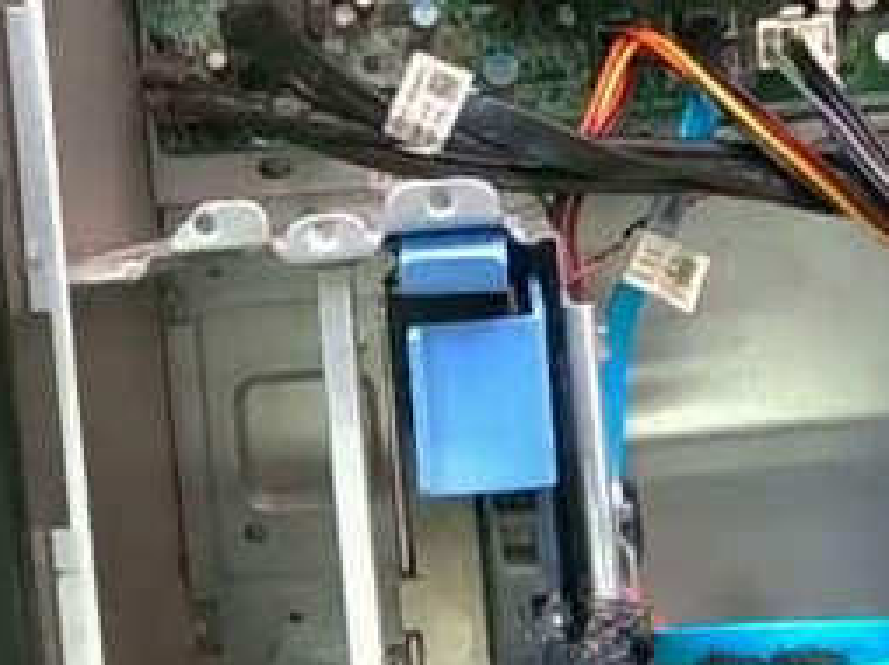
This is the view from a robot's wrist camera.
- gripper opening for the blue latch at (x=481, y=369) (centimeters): 2.2
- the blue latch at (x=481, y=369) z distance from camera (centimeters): 21.2
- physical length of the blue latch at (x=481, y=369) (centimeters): 4.0
